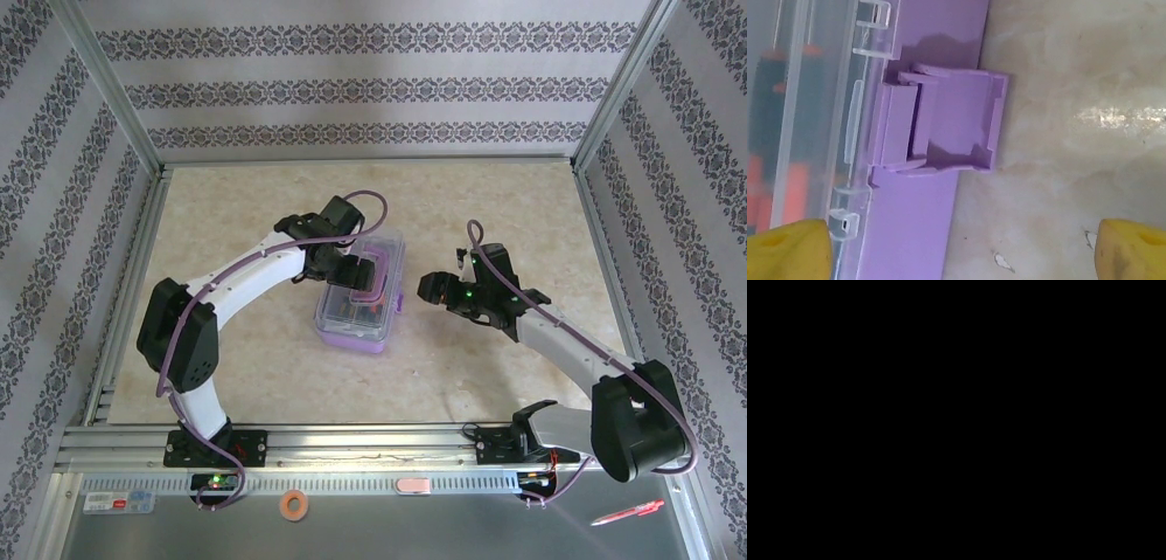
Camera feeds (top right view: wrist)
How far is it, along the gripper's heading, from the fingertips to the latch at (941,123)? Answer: 89 millimetres
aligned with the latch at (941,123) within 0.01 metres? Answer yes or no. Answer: no
